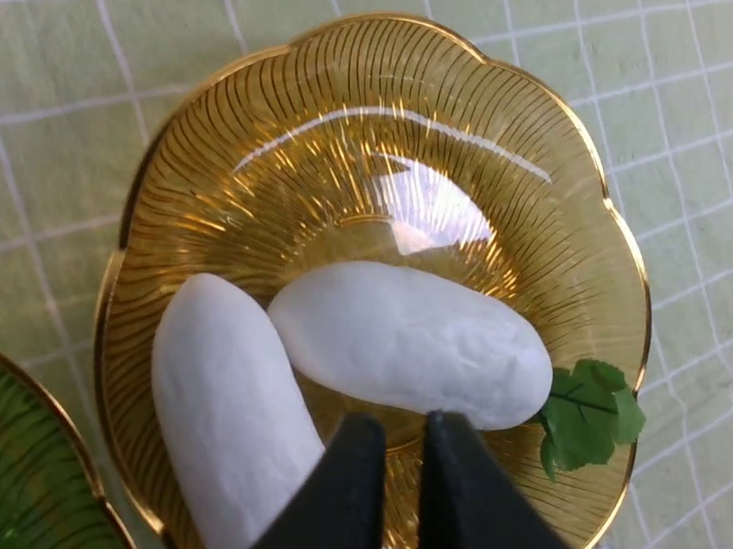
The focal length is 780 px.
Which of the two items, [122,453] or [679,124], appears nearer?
[122,453]

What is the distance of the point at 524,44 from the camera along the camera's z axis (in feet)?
1.277

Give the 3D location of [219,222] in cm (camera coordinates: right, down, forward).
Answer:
(-5.4, -1.9, 28.9)

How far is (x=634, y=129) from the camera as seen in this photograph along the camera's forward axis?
0.427m

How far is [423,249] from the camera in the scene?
349 millimetres

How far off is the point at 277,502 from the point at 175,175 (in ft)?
0.369

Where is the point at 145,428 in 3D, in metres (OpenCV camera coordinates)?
(-0.071, 0.050, 0.253)

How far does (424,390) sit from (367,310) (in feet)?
0.125

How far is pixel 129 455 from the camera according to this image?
0.247 metres

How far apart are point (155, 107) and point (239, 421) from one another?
12.4 cm

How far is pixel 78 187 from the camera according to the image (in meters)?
0.277

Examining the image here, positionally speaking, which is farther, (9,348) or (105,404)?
(9,348)

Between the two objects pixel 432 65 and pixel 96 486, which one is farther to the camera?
pixel 432 65

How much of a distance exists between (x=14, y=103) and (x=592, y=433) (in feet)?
0.866

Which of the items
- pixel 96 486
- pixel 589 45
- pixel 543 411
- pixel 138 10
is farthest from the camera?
pixel 589 45

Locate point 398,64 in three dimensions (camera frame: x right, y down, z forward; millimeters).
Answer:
(13, -84, 309)

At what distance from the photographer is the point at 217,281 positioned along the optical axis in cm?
26.7

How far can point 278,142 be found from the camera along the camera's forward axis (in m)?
0.299

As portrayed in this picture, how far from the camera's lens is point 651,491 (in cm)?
41.6

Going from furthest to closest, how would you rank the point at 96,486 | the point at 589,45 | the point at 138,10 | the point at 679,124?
1. the point at 679,124
2. the point at 589,45
3. the point at 138,10
4. the point at 96,486

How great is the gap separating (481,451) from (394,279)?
0.191m

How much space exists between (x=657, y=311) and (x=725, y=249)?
0.073 m

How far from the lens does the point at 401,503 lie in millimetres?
333
